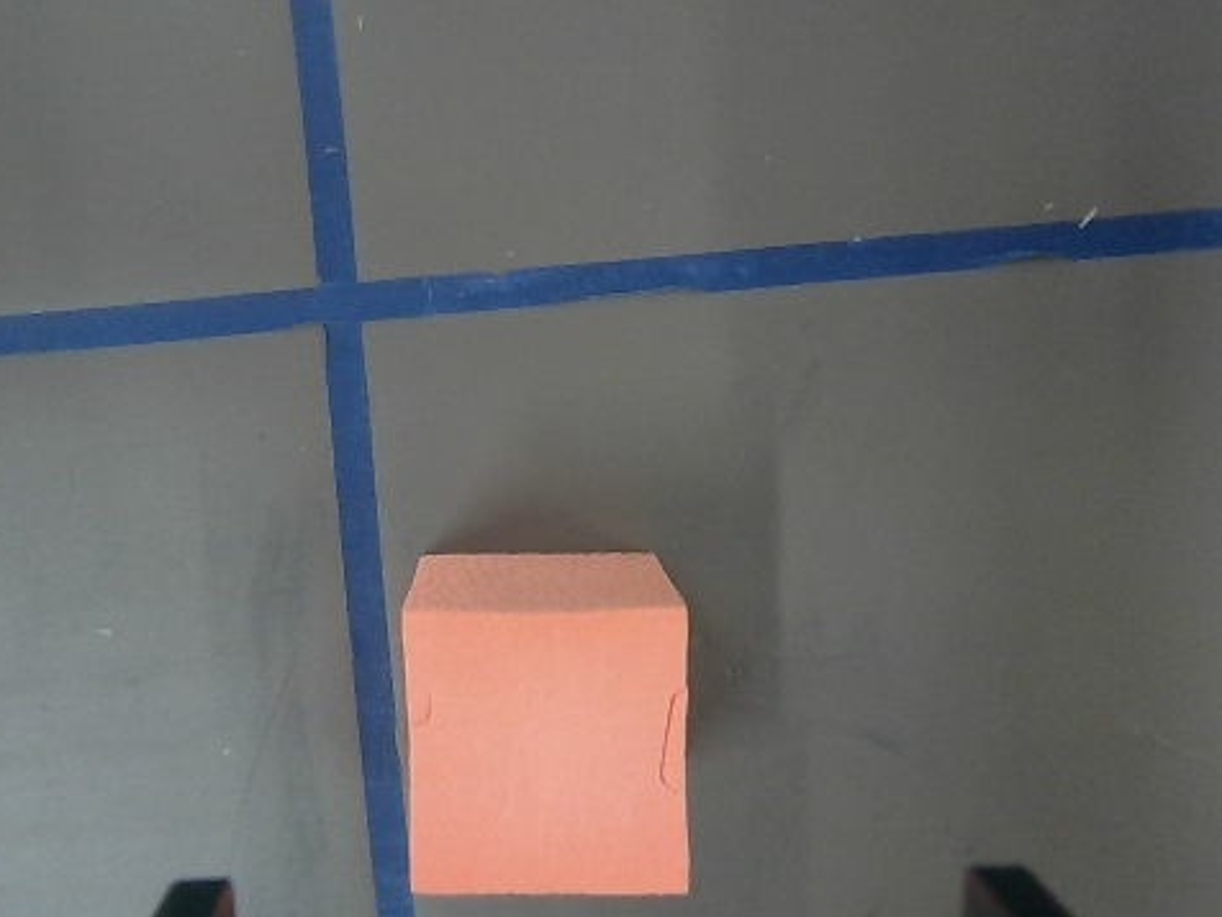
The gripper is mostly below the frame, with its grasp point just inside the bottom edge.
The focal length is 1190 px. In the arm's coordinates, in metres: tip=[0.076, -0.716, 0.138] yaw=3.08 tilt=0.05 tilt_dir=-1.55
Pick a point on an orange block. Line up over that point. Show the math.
Orange block: pixel (545, 658)
Spot straight below the gripper: (567, 728)
Offset right in the image ≈ -0.005 m
Offset up in the image ≈ 0.015 m
Image right, in the arm's axes = (cos(yaw), sin(yaw)) = (cos(3.08), sin(3.08)) = (-0.998, 0.062)
Image up, in the arm's axes = (-sin(yaw), cos(yaw)) = (-0.062, -0.998)
Move = offset right · image right + offset up · image up = -0.005 · (-0.998, 0.062) + 0.015 · (-0.062, -0.998) = (0.004, -0.015) m
Goal = tip + move = (0.076, -0.716) + (0.004, -0.015) = (0.080, -0.731) m
Distance to move = √(0.004² + (-0.015)²) = 0.016 m
Lined up before moving (within 0.02 m)? 0.016 < 0.02, so yes
